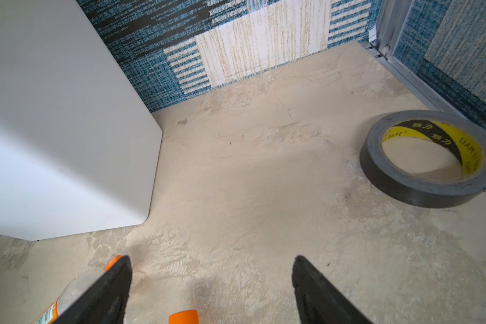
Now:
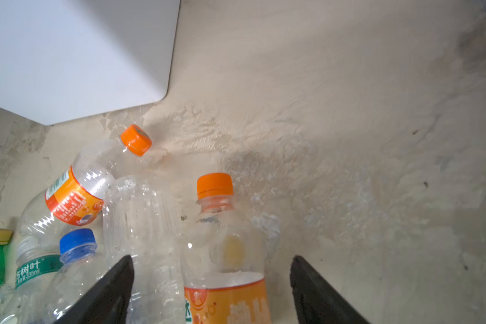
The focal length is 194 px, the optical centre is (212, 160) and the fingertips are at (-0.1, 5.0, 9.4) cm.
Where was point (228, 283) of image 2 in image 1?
out of view
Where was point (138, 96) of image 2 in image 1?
[123, 222]
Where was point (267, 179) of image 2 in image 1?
[228, 305]
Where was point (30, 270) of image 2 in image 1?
out of view
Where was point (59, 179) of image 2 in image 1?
[42, 318]
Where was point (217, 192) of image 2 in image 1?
out of view
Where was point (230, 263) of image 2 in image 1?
out of view
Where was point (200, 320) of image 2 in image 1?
out of view
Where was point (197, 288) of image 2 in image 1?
out of view
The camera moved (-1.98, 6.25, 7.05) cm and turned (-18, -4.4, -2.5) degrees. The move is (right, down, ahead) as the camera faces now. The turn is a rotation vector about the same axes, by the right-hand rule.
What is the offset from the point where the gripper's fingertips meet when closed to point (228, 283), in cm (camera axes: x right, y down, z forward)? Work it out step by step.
Same point in image 1: out of view, so can't triangulate
Depth ≈ 12.2 cm
Right of the camera ≈ 1.0 cm
Down from the camera ≈ 7.2 cm
From the fingertips = (right, down, depth) - fingertips = (1.0, 7.2, 12.2) - (-0.1, 5.0, 9.4) = (1.1, 2.2, 2.8) cm
Between the fingers? no
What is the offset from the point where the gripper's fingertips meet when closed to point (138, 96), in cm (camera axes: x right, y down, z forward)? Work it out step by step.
Same point in image 1: (123, 222)
Lens distortion: small, but non-square pixels can throw off triangulation
Depth ≈ 25.1 cm
Right of the camera ≈ -9.7 cm
Down from the camera ≈ -7.8 cm
From the fingertips = (right, down, depth) - fingertips = (-9.7, -7.8, 25.1) - (-0.1, 5.0, 9.4) = (-9.6, -12.8, 15.7) cm
Between the fingers? no
